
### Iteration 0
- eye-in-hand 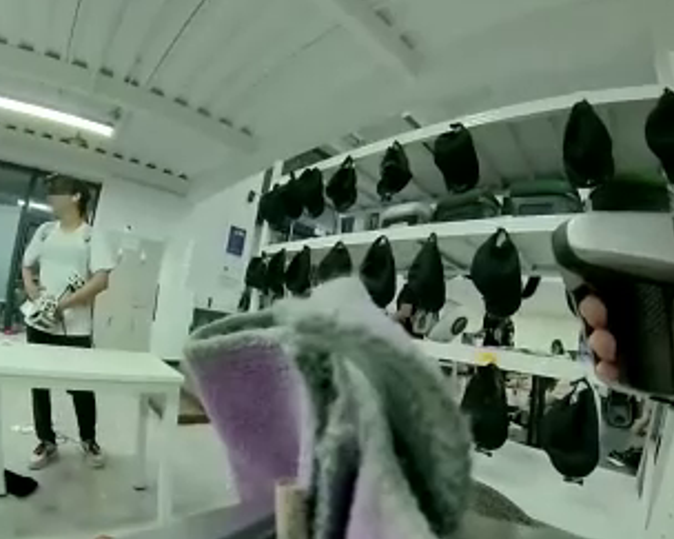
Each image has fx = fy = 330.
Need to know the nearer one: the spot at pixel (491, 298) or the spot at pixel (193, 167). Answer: The spot at pixel (491, 298).

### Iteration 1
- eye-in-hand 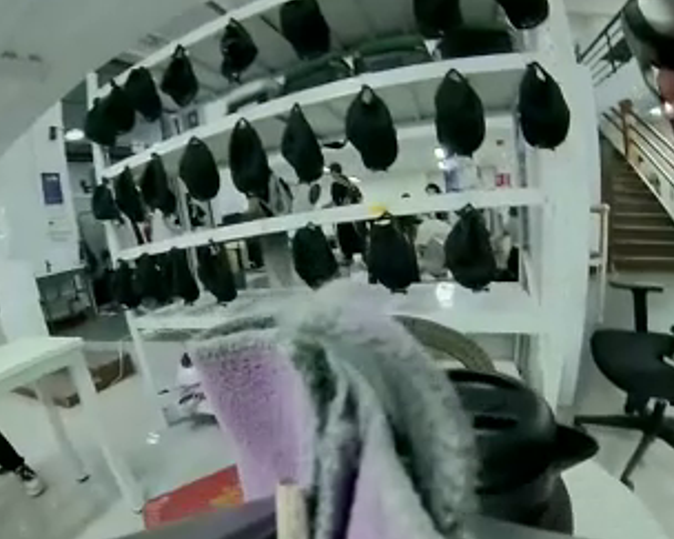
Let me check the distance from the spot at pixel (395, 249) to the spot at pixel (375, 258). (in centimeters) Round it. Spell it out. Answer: Seven centimetres.
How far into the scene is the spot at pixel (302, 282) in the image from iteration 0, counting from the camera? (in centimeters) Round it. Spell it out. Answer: One hundred fifty-seven centimetres.
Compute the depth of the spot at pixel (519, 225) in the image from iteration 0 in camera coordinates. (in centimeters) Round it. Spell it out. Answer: Ninety-nine centimetres.
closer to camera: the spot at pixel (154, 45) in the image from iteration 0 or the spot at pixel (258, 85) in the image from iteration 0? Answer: The spot at pixel (154, 45) in the image from iteration 0.
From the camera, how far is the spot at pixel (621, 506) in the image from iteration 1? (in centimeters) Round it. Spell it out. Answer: Twenty-five centimetres.
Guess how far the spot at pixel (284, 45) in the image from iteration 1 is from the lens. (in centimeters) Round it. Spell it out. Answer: One hundred forty-six centimetres.
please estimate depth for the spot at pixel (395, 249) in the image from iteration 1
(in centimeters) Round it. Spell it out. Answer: One hundred seven centimetres.
